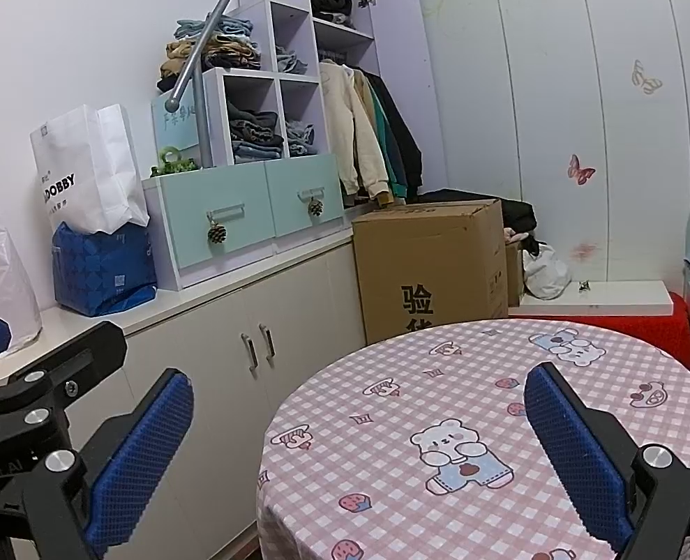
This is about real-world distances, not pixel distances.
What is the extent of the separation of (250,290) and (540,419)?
3.455 ft

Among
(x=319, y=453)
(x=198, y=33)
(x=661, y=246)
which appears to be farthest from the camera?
(x=661, y=246)

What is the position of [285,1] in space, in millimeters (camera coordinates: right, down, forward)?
(-223, -995, 1308)

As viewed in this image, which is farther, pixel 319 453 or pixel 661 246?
pixel 661 246

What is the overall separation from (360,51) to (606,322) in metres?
1.623

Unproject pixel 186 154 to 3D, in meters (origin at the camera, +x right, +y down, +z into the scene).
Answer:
(-0.494, -0.382, 1.233)

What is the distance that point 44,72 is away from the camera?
0.944 m

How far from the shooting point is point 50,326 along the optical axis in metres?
0.871

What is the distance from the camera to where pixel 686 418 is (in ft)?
1.169

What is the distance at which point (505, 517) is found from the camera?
1.062 feet

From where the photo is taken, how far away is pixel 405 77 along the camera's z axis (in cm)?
181.0

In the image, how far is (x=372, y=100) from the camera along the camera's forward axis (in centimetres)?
160.8

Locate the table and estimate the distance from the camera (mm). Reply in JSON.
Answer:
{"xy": [469, 448], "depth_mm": 433}

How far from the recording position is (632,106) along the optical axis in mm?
1386

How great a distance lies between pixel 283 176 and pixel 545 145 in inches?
44.67

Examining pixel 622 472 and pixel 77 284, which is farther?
pixel 77 284

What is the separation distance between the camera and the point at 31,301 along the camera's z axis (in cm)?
77.0

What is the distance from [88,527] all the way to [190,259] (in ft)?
3.529
